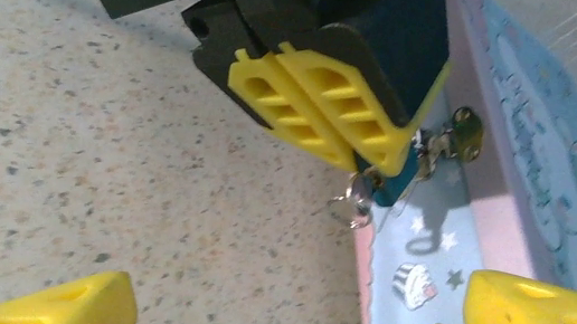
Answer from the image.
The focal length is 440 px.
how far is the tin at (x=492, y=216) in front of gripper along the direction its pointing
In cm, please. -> The tin at (x=492, y=216): 5.4 cm.
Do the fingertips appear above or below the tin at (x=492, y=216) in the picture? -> In the picture, the fingertips are below the tin at (x=492, y=216).
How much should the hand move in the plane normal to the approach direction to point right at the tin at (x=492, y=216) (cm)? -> It's 6.7 cm to the right and 2.0 cm down in the gripper's frame.
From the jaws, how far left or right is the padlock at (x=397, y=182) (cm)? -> Just about 3.5 cm to the right.
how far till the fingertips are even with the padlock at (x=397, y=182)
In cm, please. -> 6.1 cm more.
